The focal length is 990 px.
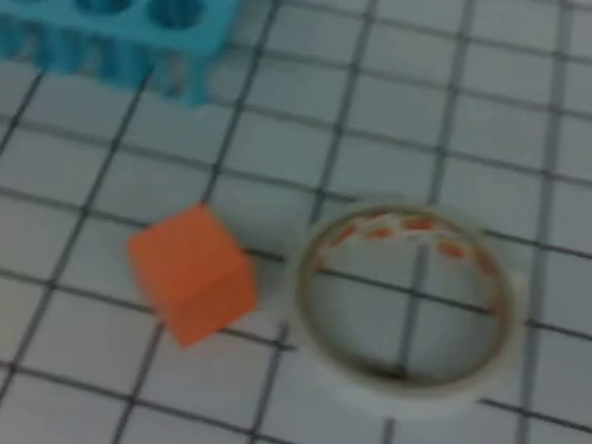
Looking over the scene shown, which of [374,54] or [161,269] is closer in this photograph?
[161,269]

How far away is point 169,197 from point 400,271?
0.108 m

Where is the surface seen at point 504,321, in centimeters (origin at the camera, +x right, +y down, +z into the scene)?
(8.2, 4.0, 39.6)

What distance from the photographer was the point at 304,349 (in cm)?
38.3

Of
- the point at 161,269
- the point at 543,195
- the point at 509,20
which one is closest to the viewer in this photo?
the point at 161,269

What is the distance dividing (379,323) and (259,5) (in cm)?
20.0

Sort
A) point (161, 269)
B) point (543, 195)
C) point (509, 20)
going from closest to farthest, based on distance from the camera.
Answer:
point (161, 269)
point (543, 195)
point (509, 20)

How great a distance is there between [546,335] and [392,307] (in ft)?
0.208

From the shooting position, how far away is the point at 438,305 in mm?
415

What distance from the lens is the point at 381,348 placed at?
0.401 metres

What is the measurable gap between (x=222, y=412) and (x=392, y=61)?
0.211m

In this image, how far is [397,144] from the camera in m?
0.468

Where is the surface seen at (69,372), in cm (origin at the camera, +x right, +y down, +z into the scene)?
(-8.9, 6.0, 38.8)

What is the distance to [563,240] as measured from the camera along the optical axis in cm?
43.9

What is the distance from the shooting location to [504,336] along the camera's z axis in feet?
1.274

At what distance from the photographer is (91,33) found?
43.8cm

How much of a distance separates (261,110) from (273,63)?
3.3 centimetres

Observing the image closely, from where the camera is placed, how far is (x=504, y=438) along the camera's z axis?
1.250 ft

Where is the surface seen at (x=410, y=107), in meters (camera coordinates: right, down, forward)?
(0.056, -0.056, 0.483)

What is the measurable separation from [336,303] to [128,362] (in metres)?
0.089

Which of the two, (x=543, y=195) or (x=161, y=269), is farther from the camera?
(x=543, y=195)

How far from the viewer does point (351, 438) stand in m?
0.377

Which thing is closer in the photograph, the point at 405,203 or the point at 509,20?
the point at 405,203
